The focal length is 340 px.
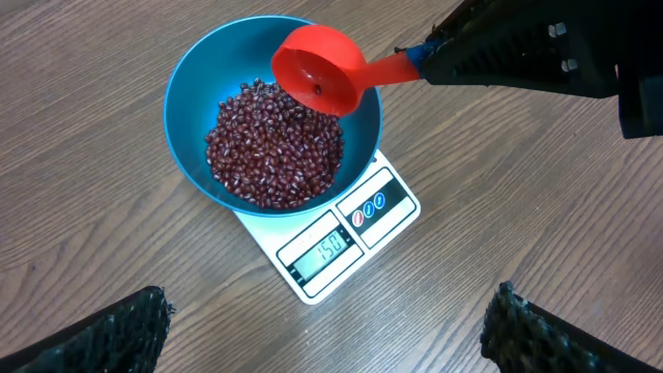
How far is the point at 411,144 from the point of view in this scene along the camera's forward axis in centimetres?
37.8

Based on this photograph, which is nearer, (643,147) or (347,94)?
(347,94)

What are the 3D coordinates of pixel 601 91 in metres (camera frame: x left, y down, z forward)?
(-0.109, -0.039, 0.136)

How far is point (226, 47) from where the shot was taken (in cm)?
28.4

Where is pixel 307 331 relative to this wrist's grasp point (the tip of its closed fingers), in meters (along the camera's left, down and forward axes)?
(0.024, 0.103, 0.225)

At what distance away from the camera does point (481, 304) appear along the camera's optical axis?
1.136ft

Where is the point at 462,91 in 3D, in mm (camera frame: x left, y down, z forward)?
(-155, -115, 402)

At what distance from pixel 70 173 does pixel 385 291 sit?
333 mm

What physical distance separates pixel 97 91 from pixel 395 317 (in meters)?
0.386

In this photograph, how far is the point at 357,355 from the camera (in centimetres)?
32.0

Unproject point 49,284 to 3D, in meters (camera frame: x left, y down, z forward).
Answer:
(0.259, 0.088, 0.304)

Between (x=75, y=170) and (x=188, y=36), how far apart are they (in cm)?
18.5

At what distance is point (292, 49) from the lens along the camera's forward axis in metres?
0.205

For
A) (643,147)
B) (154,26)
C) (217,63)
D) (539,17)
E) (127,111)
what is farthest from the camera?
(643,147)

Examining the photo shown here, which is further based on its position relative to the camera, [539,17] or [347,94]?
[347,94]

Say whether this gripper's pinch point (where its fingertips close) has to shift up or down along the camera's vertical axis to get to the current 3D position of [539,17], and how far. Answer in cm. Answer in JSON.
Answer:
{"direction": "up", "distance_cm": 9.7}

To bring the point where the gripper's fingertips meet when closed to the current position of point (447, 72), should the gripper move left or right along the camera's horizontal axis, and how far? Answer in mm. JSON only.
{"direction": "right", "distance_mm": 57}

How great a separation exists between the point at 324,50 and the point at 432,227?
23.1 centimetres

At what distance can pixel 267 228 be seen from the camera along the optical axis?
1.032ft

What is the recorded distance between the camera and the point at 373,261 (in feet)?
1.124

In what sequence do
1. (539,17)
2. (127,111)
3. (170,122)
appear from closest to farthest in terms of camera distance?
(539,17), (170,122), (127,111)

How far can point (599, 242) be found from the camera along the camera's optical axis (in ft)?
1.243

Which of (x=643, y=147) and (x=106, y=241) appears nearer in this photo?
(x=106, y=241)

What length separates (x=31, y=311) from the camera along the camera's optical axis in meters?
0.297

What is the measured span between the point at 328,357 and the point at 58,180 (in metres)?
0.313

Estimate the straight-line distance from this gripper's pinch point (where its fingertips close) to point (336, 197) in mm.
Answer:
155

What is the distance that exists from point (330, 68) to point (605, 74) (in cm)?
13.9
